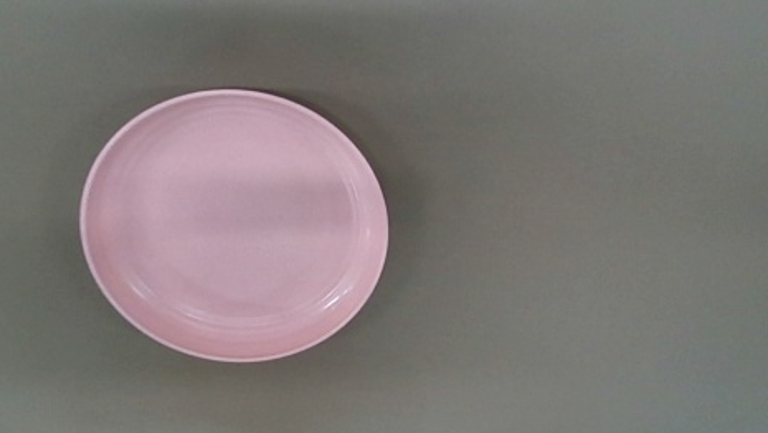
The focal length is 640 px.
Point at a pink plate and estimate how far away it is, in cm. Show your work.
Pixel: (233, 212)
Edges: (81, 225), (387, 225)
Apparent size = 387 - 81 = 306 px
True size: about 20.0 cm
Distance from the camera = focal length * true size / apparent size = 640 * 20.0 / 306 = 41.8 cm
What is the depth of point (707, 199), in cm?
45.2
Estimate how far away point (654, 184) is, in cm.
44.5
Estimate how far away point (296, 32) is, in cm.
39.0
